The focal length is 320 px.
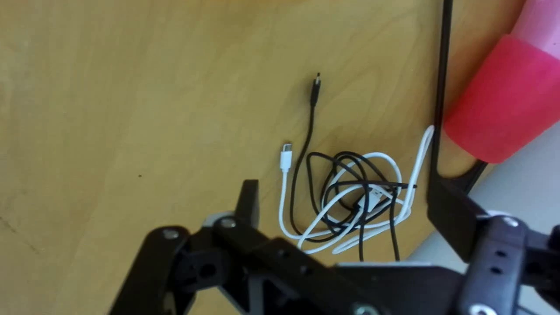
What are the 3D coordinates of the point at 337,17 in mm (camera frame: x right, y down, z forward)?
(42, -106, 242)

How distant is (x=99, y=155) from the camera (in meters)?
0.267

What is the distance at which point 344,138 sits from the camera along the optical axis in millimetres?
295

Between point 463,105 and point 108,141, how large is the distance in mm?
296

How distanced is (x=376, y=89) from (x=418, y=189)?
0.130m

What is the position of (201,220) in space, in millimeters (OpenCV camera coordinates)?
(-79, 61, 316)

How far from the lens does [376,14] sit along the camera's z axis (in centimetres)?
24.5

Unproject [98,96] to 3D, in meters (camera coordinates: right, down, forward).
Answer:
(-0.139, -0.047, 0.244)

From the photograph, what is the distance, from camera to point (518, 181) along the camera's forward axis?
1.109 feet

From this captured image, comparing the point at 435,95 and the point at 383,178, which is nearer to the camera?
the point at 435,95

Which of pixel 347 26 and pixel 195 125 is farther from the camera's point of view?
pixel 195 125

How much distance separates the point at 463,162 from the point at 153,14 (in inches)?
12.37

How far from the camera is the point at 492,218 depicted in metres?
0.119

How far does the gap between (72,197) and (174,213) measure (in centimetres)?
8.7

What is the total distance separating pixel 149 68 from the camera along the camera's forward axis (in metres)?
0.240

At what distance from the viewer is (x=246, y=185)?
147 mm

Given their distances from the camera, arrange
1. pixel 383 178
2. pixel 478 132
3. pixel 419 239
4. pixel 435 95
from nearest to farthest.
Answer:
pixel 478 132
pixel 435 95
pixel 383 178
pixel 419 239

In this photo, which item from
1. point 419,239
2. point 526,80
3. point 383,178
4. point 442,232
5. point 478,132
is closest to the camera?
point 442,232

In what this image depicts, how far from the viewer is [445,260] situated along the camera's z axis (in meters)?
0.386

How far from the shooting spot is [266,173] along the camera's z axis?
301 millimetres

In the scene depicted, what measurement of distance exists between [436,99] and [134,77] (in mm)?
252

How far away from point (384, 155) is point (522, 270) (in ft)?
0.704

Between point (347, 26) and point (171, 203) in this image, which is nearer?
point (347, 26)
